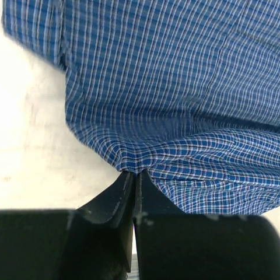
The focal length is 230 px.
Q1. the depth at the cloth at [134, 170]? Roughly is fine.
A1. 13 cm

Q2. What depth would a depth sensor at the camera report for the surface at [10, 165]? Roughly is fine.
A2. 22 cm

Q3. What depth does the camera see the surface at [216, 113] at? Roughly is fine.
A3. 24 cm

Q4. Tell me the distance between the camera and the surface at [177, 82]. Roughly is fine.
A4. 21 cm

Q5. Depth-wise, which is further back, the surface at [234, 243] or the surface at [64, 31]?
A5. the surface at [64, 31]

Q6. For this image, determine the depth of the surface at [37, 54]. Roughly is fine.
A6. 17 cm

Q7. depth of the surface at [268, 154]
Roughly is fine.
A7. 22 cm

